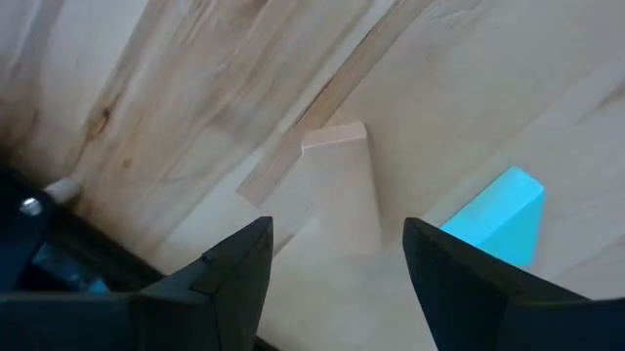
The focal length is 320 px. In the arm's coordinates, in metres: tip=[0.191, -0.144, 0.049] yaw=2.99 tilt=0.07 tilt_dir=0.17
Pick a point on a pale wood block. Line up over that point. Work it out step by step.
Pale wood block: at (336, 190)
Going straight down, the gripper lands at: (342, 181)
Error right in the picture: about -0.003 m
Error up in the picture: about -0.005 m
Picture right, in the arm's axes = (cos(yaw), sin(yaw)) = (cos(2.99), sin(2.99)) = (-0.989, 0.151)
Picture up, in the arm's axes = (-sin(yaw), cos(yaw)) = (-0.151, -0.989)
Move = error right * picture right + error up * picture up = -0.003 * (-0.989, 0.151) + (-0.005) * (-0.151, -0.989) = (0.004, 0.004) m
Target = tip + move = (0.191, -0.144) + (0.004, 0.004) = (0.195, -0.140) m
Distance to move = sqrt(0.004^2 + 0.004^2) = 0.006 m
Lined up already (within 0.02 m)? 0.006 < 0.02, so yes
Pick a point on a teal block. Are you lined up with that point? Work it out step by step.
Teal block: at (498, 214)
Going straight down, the gripper lands at: (342, 181)
Error right in the picture: about 0.077 m
Error up in the picture: about -0.017 m
Picture right, in the arm's axes = (cos(yaw), sin(yaw)) = (cos(2.99), sin(2.99)) = (-0.989, 0.151)
Picture up, in the arm's axes = (-sin(yaw), cos(yaw)) = (-0.151, -0.989)
Move = error right * picture right + error up * picture up = 0.077 * (-0.989, 0.151) + (-0.017) * (-0.151, -0.989) = (-0.074, 0.028) m
Target = tip + move = (0.191, -0.144) + (-0.074, 0.028) = (0.117, -0.116) m
Distance to move = sqrt((-0.074)^2 + 0.028^2) = 0.079 m
Lined up (within 0.02 m)? 0.079 >= 0.02, so no
